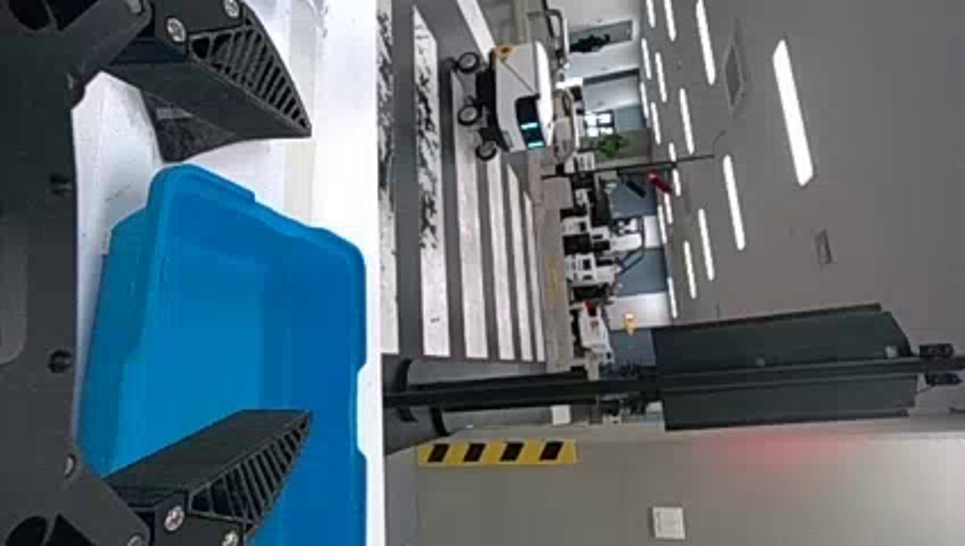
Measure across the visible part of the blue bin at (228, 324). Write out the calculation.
Physical size ~ 22.6 cm
Edge pixels: (92, 356), (365, 356)
Apparent size = 365 - 92 = 273 px
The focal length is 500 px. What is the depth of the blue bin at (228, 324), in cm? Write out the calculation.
Depth = focal length * physical size / apparent size = 500 * 22.6 / 273 = 41.4 cm
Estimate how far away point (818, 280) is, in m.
4.180
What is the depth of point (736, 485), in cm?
209.3
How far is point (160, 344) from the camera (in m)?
0.378
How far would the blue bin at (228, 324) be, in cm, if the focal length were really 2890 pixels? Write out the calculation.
Depth = focal length * physical size / apparent size = 2890 * 22.6 / 273 = 239.2 cm
